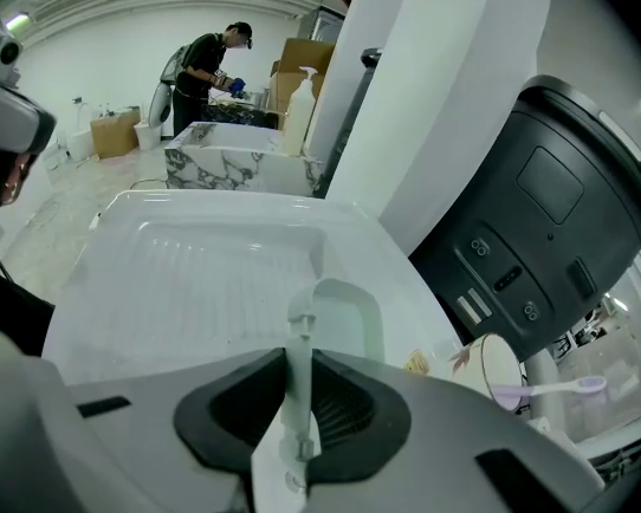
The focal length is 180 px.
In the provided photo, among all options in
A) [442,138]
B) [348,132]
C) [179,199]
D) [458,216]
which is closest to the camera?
[179,199]

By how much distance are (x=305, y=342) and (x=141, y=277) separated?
8.07 inches

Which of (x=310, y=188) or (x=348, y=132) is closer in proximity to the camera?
(x=310, y=188)

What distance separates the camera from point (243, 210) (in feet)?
0.876

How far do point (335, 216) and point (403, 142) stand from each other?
7.39 inches

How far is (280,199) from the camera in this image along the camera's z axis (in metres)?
0.310

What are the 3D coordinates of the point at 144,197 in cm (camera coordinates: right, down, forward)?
(-27.8, -9.9, 20.1)

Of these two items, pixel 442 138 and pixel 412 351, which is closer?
pixel 412 351

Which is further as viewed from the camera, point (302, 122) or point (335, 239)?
point (302, 122)

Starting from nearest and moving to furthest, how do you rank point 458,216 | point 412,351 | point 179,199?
1. point 412,351
2. point 179,199
3. point 458,216

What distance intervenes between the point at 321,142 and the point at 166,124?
10.870ft

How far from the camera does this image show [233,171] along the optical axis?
17.60 inches

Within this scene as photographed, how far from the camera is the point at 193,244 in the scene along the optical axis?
0.215 metres

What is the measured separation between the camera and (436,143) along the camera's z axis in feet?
0.851

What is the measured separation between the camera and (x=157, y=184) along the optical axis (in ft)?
4.730

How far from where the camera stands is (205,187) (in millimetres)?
440

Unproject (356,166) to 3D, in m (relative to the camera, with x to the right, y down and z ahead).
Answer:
(0.087, -0.212, 0.397)

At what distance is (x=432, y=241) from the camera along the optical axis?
524 mm

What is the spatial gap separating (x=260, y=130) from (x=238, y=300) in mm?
850

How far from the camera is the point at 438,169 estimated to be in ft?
1.008

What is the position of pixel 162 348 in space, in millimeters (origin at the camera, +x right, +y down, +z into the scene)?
(-154, 91, 124)

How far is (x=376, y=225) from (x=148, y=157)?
3296 mm

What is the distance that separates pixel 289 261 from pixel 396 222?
10.11 inches
